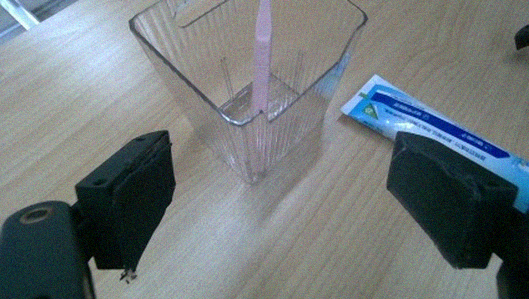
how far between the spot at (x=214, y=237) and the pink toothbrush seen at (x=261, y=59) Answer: about 13.8cm
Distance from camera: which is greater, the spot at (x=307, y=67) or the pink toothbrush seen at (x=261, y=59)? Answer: the spot at (x=307, y=67)
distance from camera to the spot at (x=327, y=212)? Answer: about 21.5cm
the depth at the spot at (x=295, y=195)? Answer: about 22.2cm
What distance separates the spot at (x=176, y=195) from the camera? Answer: about 22.3cm
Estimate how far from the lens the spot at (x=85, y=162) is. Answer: about 23.8cm
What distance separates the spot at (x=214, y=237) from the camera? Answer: about 20.8cm
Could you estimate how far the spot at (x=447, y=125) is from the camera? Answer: about 21.8cm
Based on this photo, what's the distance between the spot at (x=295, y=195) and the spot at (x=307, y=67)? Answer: about 10.8cm
